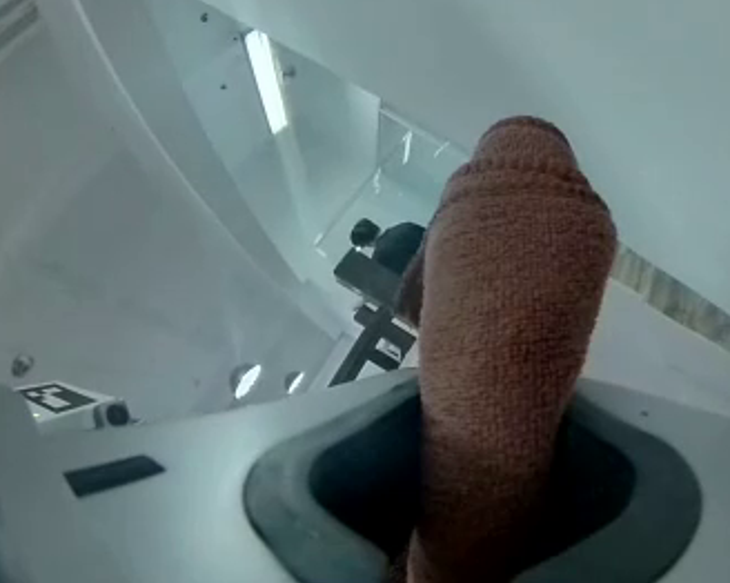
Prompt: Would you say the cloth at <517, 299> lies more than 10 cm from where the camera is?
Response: no

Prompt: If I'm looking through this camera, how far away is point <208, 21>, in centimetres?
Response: About 227.1 cm.

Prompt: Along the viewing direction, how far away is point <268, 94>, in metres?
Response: Maybe 2.686 m.

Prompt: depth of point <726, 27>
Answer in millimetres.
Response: 78 mm.

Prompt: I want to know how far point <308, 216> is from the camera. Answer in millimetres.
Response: I'd estimate 4464 mm.

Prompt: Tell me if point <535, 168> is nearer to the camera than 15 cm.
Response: yes

